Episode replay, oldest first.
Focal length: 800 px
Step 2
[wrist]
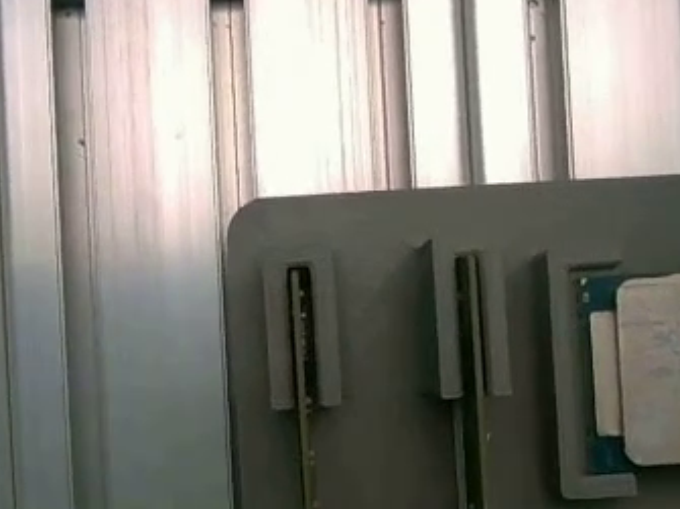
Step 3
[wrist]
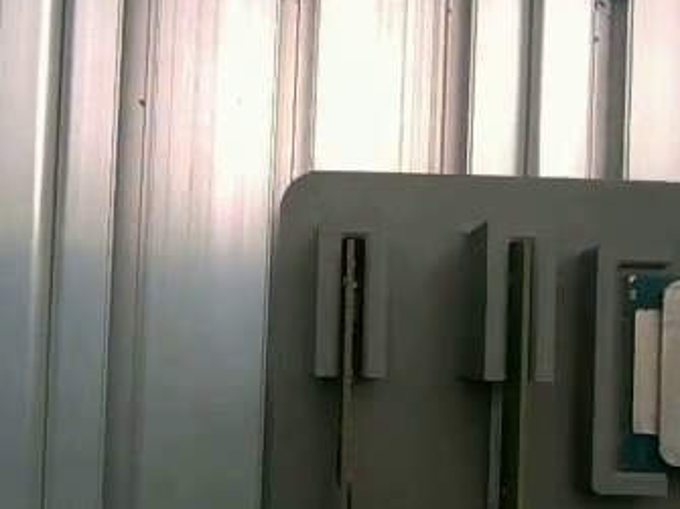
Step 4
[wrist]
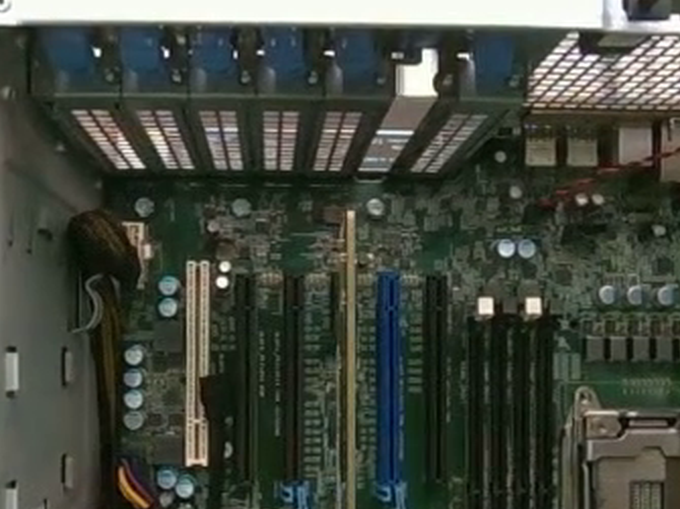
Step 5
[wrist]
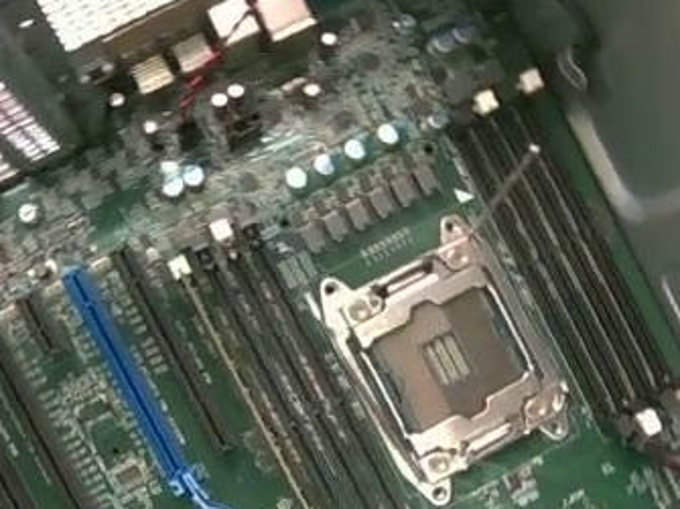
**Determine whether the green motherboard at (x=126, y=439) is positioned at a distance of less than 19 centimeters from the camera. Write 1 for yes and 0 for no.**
0

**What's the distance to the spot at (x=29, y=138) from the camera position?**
28 centimeters.

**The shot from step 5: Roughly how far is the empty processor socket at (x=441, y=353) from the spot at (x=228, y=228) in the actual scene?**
10 centimeters.

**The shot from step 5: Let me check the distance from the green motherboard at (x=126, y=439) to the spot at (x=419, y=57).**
20 centimeters.

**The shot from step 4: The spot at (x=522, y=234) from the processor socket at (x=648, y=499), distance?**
13 centimeters.

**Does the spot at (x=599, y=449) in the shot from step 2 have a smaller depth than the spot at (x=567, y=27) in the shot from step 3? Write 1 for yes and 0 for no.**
1

